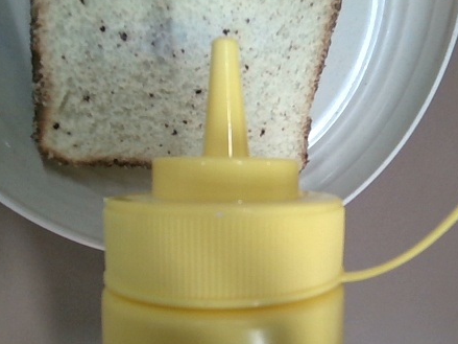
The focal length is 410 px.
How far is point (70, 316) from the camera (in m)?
0.205
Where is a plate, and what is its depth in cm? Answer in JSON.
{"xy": [400, 20], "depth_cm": 16.8}
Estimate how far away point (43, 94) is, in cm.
13.7
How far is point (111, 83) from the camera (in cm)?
14.3
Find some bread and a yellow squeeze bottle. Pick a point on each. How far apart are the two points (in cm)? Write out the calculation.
Bread: pixel (123, 37), depth ≈ 13.6 cm
Yellow squeeze bottle: pixel (223, 311), depth ≈ 7.8 cm
Gap across the image ≈ 8.9 cm
Depth gap = 13.6 - 7.8 = 5.8 cm
Straight-line distance = √(gap across the image² + depth gap²) = √(8.9² + 5.8²) = 10.6 cm
